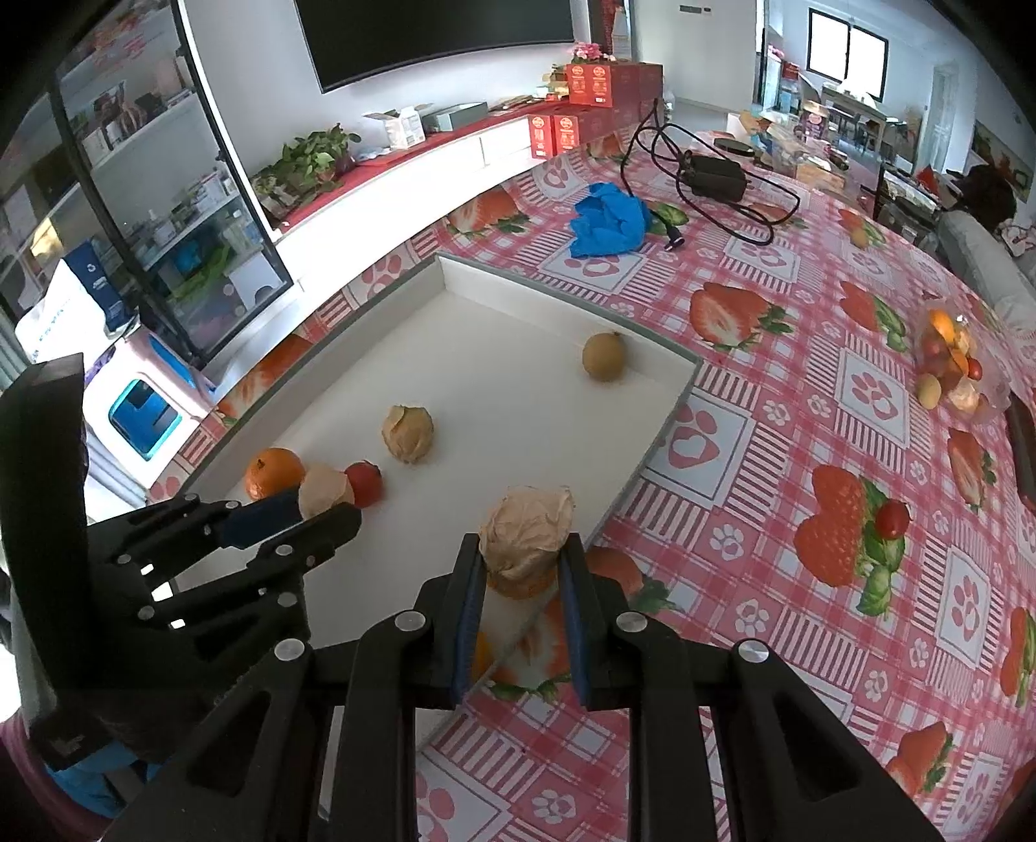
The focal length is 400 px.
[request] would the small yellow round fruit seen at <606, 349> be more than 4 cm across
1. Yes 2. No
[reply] 2
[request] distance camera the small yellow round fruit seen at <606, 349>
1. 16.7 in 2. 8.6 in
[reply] 2
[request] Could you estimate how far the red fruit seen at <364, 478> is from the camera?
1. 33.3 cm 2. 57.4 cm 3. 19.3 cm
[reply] 3
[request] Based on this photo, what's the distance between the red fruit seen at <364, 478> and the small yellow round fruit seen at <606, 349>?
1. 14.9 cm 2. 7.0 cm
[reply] 1
